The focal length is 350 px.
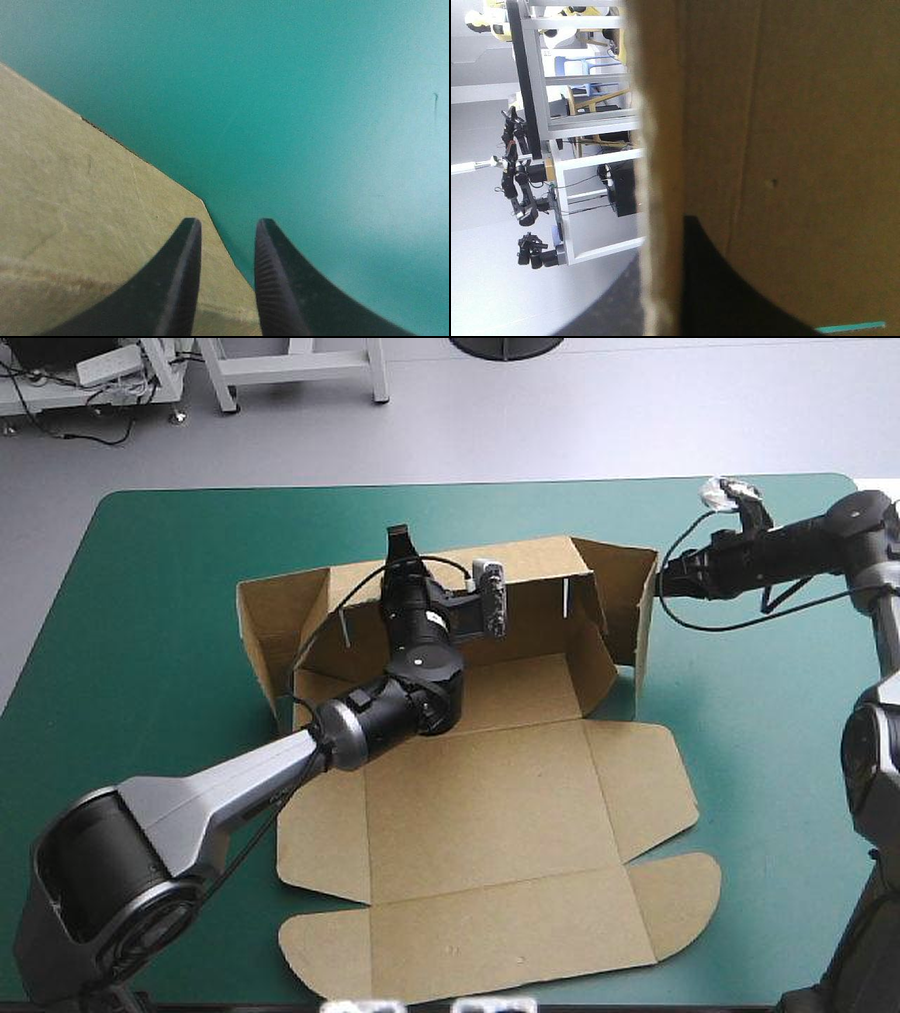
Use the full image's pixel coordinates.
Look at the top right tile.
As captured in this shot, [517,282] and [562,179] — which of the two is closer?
[562,179]

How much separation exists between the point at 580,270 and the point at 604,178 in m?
0.963

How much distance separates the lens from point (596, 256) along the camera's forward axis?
2096 millimetres

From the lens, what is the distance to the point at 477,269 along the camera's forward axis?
8.817ft

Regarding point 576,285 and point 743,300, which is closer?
point 743,300

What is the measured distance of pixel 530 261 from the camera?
2.020 meters

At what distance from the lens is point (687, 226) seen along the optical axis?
10.7 centimetres

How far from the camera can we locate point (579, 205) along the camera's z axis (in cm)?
263.5

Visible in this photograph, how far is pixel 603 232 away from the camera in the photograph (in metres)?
2.891

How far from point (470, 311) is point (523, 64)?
1.884 m

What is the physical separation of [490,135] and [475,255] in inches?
67.61

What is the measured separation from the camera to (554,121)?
6.256 ft

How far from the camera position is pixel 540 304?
8.267ft

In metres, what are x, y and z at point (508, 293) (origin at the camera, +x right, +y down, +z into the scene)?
(-1.197, 1.044, 2.553)

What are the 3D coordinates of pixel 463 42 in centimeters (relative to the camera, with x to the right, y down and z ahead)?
(-259.0, -135.2, 435.5)

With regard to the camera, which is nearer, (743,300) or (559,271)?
(743,300)

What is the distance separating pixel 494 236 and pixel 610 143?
4.248ft
